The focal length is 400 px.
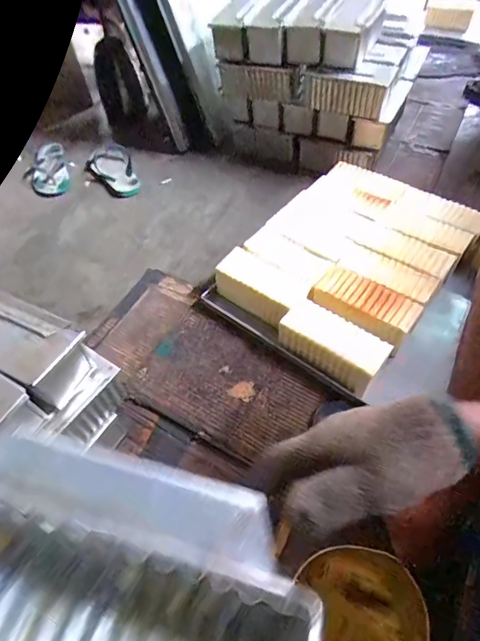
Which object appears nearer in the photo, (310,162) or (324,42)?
(324,42)

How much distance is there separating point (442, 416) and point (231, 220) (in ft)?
2.814

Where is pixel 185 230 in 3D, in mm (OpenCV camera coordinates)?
(-135, -224, 1005)

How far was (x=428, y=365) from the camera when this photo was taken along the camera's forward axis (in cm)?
89.2

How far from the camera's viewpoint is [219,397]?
29.29 inches

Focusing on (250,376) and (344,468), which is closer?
(344,468)

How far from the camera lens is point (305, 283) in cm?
81.9

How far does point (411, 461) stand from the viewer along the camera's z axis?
0.278 m

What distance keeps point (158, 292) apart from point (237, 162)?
1.939ft

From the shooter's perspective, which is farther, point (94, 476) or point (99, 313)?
point (99, 313)

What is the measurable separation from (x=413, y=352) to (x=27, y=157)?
1.334 m

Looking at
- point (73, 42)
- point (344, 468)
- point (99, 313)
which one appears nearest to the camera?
point (344, 468)

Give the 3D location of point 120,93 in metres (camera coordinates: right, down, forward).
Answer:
(-0.443, -0.841, 1.496)

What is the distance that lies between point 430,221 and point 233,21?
2.324 feet

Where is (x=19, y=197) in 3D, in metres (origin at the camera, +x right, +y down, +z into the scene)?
(-0.656, -0.365, 1.200)

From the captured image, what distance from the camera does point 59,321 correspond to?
56.1 cm

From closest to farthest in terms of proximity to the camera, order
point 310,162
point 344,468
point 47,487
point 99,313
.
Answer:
point 47,487, point 344,468, point 99,313, point 310,162

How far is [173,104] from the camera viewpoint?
1.226 metres

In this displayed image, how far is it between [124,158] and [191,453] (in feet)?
3.380

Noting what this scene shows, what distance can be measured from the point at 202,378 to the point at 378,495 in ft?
1.714

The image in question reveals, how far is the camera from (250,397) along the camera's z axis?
0.738 m

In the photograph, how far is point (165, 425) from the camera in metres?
0.726

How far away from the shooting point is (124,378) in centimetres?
78.3
